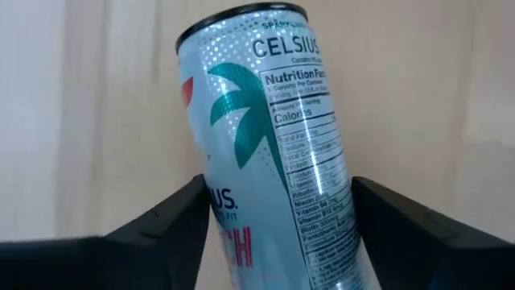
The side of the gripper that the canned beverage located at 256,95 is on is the left.
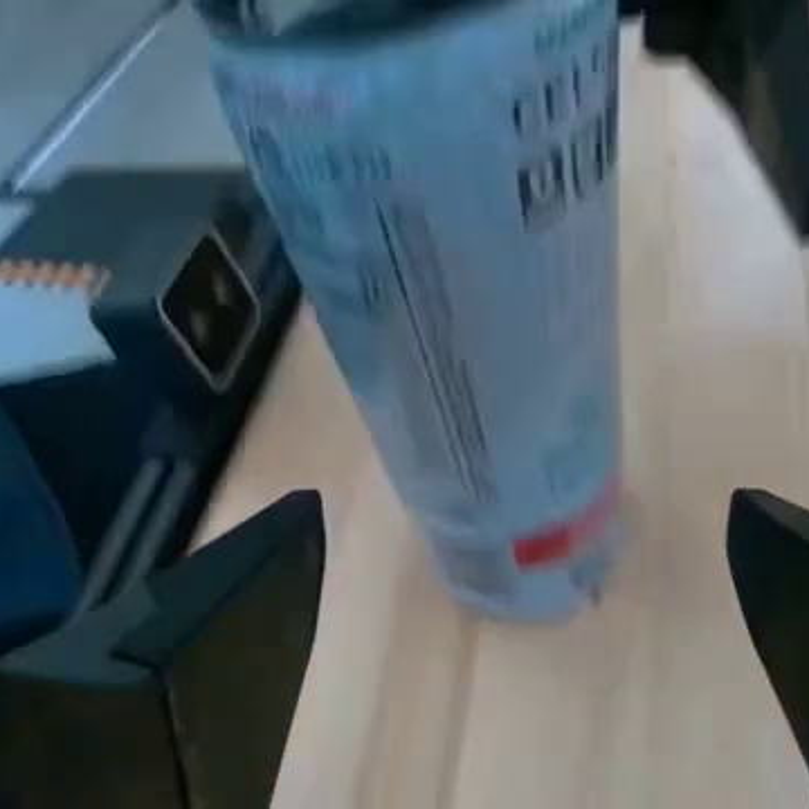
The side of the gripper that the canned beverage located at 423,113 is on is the left.
